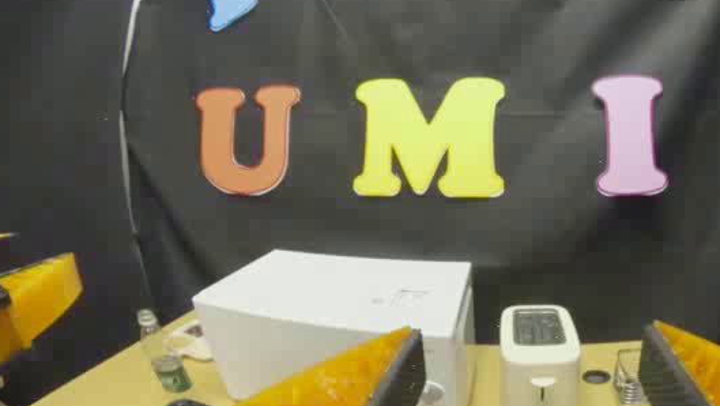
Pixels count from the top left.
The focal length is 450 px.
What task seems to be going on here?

Unclear; perhaps approaching items on a table.

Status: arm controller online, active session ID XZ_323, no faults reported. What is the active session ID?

The active session ID is XZ_323.

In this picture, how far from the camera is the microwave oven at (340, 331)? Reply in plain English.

Around 59.7 cm.

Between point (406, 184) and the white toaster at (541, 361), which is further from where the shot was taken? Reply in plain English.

Point (406, 184), it's more distant.

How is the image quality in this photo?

Fairly bright but slightly blurry.

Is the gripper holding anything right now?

No, the gripper doesn't appear to be holding anything.

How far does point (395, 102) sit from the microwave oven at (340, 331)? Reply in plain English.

Estimated: 65.3 cm.

